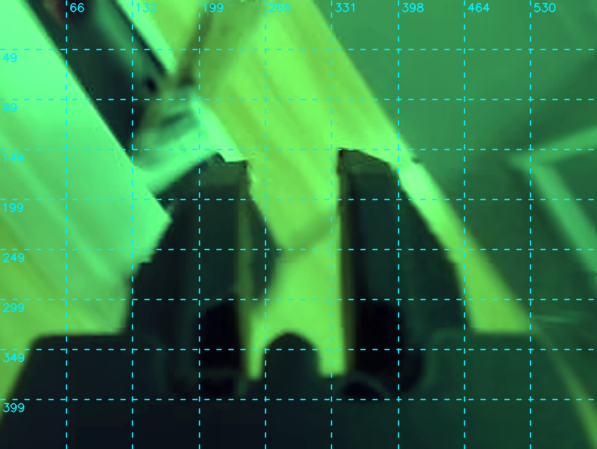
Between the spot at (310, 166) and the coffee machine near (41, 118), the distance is 36 cm.
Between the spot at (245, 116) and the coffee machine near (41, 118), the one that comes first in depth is the coffee machine near (41, 118).
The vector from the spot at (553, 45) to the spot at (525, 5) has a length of 19 cm.
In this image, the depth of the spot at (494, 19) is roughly 213 cm.
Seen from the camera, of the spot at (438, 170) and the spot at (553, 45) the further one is the spot at (553, 45).
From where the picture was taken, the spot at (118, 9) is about 34 cm away.
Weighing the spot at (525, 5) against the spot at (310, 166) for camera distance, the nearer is the spot at (310, 166).
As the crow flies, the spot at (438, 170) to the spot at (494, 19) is 71 cm.
